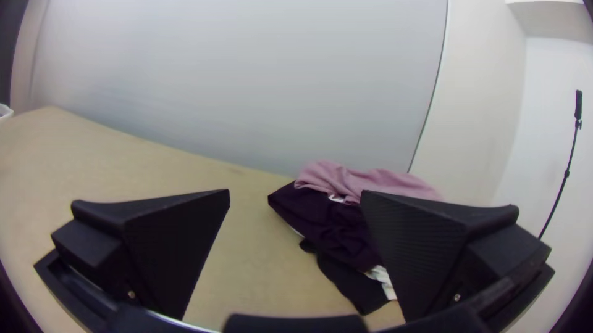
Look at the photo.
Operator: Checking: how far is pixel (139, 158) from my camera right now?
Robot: 15.6 in
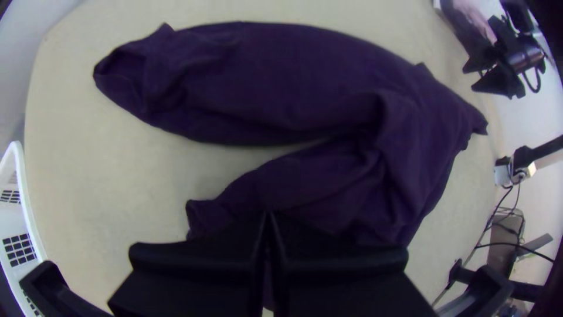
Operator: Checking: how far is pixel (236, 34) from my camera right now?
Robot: 6.1 in
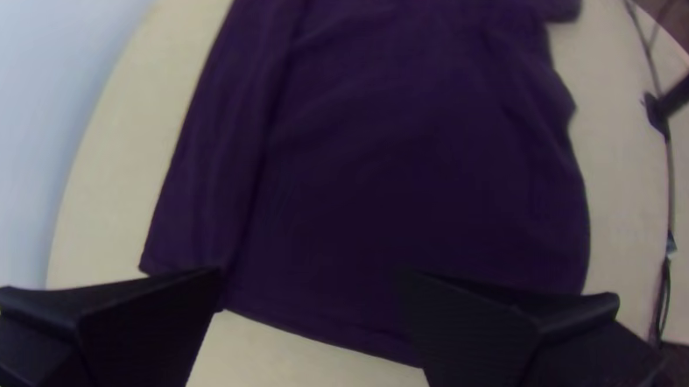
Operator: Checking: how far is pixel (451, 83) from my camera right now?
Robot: 9.5 in
